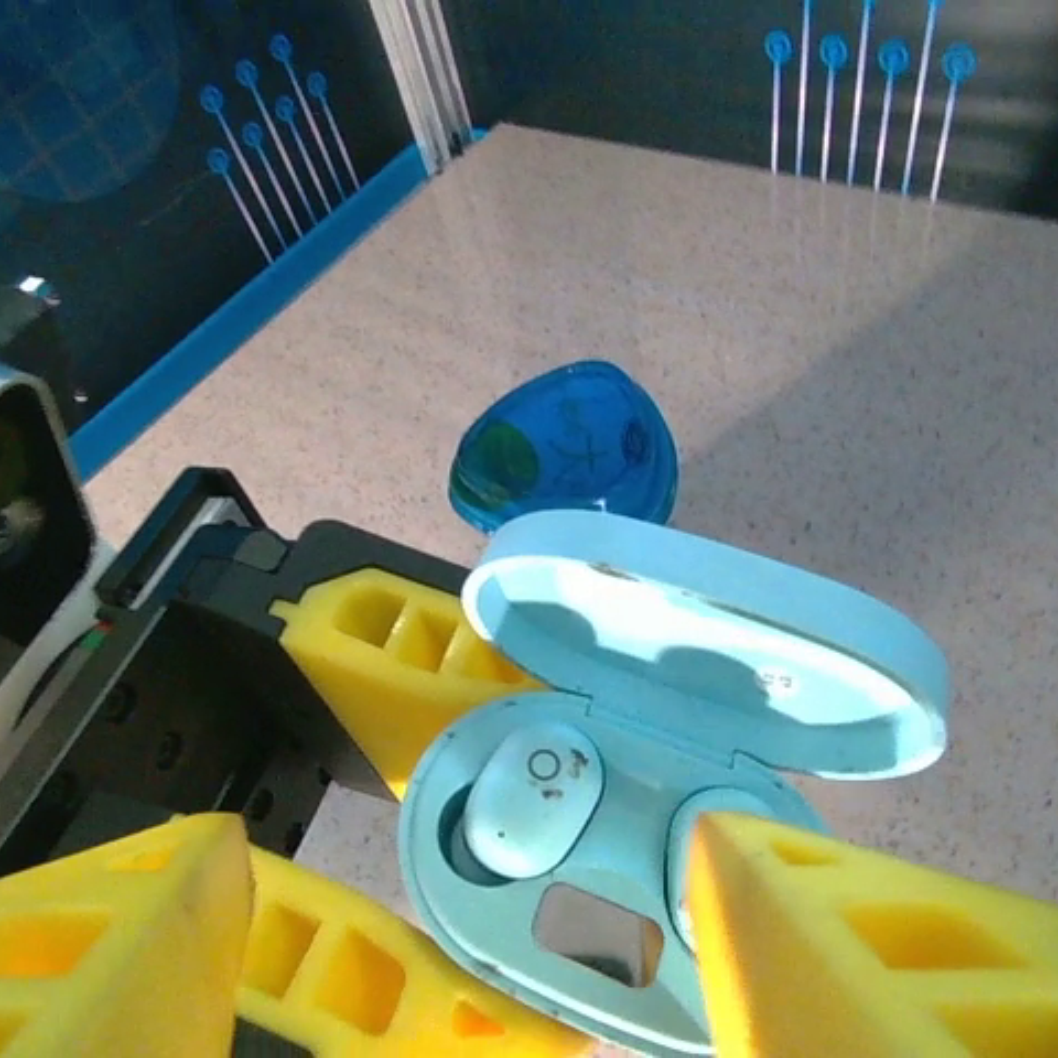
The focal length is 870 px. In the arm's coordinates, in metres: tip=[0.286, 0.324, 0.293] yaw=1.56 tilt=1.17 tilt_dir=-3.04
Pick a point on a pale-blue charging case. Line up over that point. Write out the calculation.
Pale-blue charging case: pixel (713, 666)
Where the gripper would land: (508, 913)
Error right in the image ≈ 0.031 m
Error up in the image ≈ 0.028 m
Image right, in the arm's axes = (cos(yaw), sin(yaw)) = (cos(1.56), sin(1.56)) = (0.011, 1.000)
Image up, in the arm's axes = (-sin(yaw), cos(yaw)) = (-1.000, 0.011)
Move = error right × image right + error up × image up = 0.031 × (0.011, 1.000) + 0.028 × (-1.000, 0.011) = (-0.028, 0.031) m
Target = tip + move = (0.286, 0.324) + (-0.028, 0.031) = (0.258, 0.355) m
Length of the move = √((-0.028)² + 0.031²) = 0.042 m
Already lined up (within 0.02 m)? 0.042 ≥ 0.02, so no
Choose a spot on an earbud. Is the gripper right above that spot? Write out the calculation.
Earbud: pixel (536, 792)
Where the gripper would land: (508, 913)
Error right in the image ≈ 0.006 m
Error up in the image ≈ 0.013 m
Image right, in the arm's axes = (cos(yaw), sin(yaw)) = (cos(1.56), sin(1.56)) = (0.011, 1.000)
Image up, in the arm's axes = (-sin(yaw), cos(yaw)) = (-1.000, 0.011)
Move = error right × image right + error up × image up = 0.006 × (0.011, 1.000) + 0.013 × (-1.000, 0.011) = (-0.013, 0.006) m
Target = tip + move = (0.286, 0.324) + (-0.013, 0.006) = (0.273, 0.330) m
Length of the move = √((-0.013)² + 0.006²) = 0.014 m
Lined up (within 0.02 m)? 0.014 < 0.02, so yes
